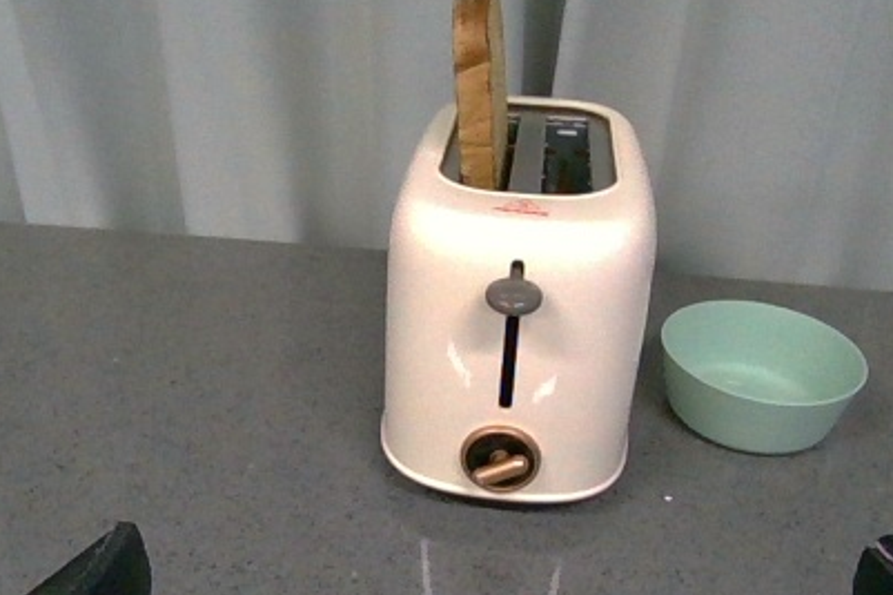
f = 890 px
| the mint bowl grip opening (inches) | 4.6 |
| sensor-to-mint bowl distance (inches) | 23.3 |
